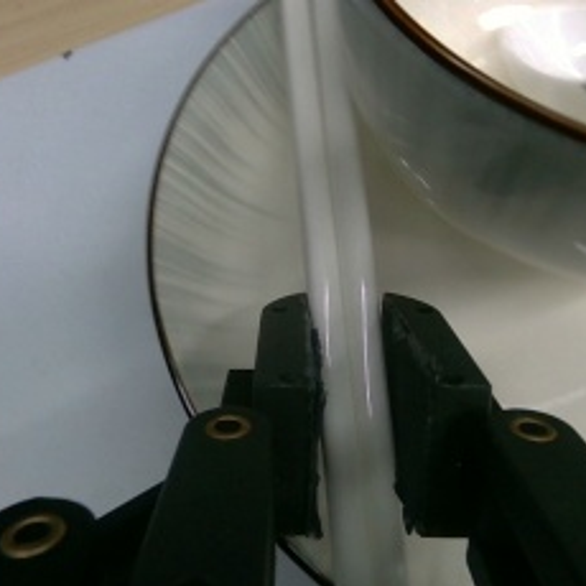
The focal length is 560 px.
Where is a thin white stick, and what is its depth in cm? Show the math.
Pixel: (345, 299)
Endpoints: (312, 308), (378, 302)
Span in the image = √((378 − 312)² + (308 − 302)²) = 66 px
Real span ≈ 1.1 cm
Depth = focal length × real span / span in the image = 560 × 1.1 / 66 = 9.3 cm
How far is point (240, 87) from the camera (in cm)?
13.5
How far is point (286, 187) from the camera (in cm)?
14.1
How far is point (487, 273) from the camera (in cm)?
13.3
